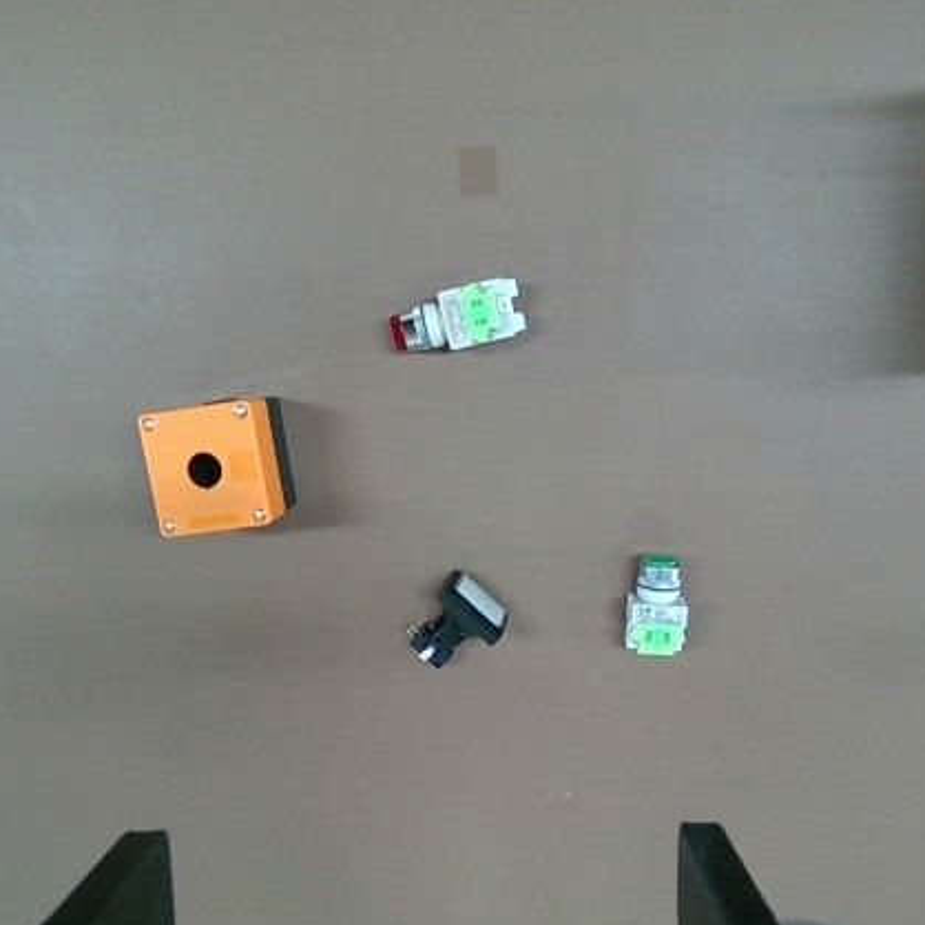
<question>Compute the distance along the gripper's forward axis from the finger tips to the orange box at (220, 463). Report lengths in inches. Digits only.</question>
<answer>14.4</answer>
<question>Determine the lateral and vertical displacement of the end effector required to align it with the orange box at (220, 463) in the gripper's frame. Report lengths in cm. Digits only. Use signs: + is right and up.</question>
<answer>-15.2, 6.4</answer>
